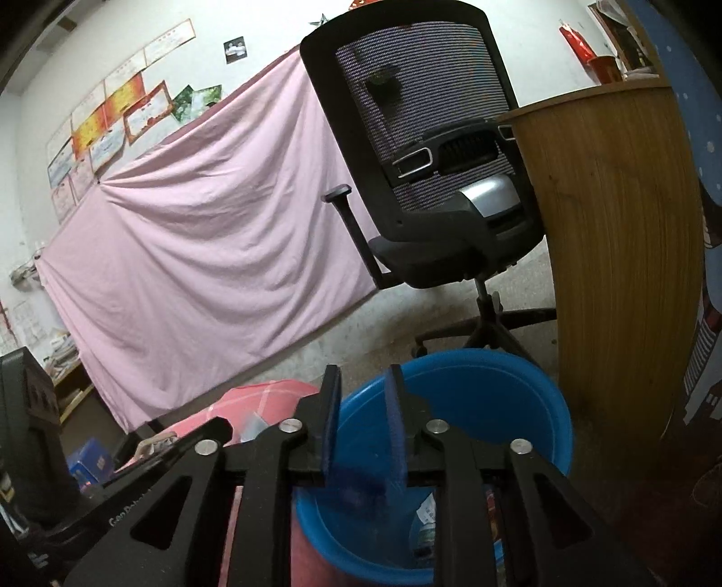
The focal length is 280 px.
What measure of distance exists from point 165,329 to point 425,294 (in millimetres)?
1198

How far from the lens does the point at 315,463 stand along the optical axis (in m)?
0.065

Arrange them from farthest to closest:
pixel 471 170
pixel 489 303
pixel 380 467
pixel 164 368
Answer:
pixel 164 368
pixel 489 303
pixel 471 170
pixel 380 467

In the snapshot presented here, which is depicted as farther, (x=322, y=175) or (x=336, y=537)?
(x=322, y=175)

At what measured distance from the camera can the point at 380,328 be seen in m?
1.245

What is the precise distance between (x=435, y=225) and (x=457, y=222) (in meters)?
0.040

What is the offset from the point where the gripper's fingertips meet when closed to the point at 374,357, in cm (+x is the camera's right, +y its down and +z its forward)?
(7.1, 21.2, 109.2)

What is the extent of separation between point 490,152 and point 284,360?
112.6 cm

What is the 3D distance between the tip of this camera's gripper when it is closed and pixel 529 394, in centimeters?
19.7

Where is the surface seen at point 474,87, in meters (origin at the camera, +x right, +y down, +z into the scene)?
(0.241, -0.443, 0.408)

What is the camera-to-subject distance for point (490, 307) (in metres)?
0.749

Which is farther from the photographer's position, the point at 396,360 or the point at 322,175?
the point at 396,360

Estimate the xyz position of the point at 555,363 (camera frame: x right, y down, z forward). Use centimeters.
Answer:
(61.5, 19.2, 69.1)

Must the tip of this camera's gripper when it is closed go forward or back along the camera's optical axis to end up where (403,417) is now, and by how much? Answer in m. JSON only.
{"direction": "back", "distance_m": 0.048}

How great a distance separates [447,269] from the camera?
538 millimetres

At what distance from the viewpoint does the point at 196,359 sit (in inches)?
43.19

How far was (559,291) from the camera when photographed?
483 millimetres

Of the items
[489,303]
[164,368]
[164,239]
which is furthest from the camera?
[164,368]

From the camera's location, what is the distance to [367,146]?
1.477 feet

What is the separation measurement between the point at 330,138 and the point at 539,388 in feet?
3.536

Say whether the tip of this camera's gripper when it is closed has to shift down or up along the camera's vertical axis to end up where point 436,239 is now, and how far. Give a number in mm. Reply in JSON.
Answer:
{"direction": "up", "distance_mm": 148}

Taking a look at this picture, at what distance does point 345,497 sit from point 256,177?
3.489ft

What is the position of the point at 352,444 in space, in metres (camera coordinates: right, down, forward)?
(-0.008, 0.175, 0.308)

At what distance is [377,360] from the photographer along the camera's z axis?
1.192 meters

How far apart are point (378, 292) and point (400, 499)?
92.3cm

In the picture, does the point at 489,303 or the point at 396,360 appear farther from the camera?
the point at 396,360

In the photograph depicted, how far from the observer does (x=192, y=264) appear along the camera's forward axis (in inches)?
39.11
